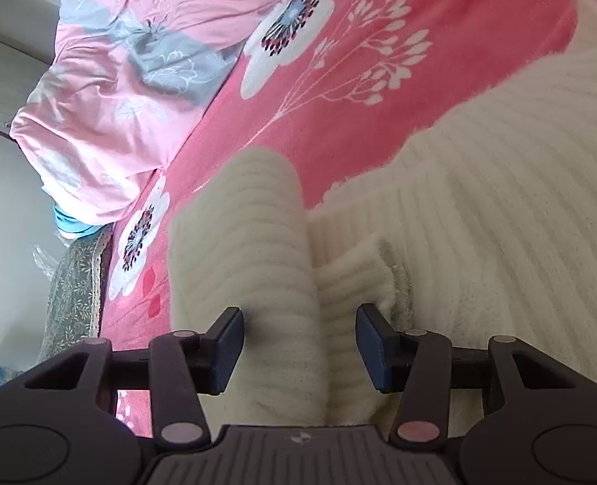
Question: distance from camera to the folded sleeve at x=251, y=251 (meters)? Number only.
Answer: 0.15

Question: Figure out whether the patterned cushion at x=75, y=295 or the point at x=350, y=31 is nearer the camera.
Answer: point at x=350, y=31

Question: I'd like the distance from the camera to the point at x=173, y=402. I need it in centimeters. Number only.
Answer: 7

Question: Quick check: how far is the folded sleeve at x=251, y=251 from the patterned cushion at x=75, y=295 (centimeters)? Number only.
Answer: 82

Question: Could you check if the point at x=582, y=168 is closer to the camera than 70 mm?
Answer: No.

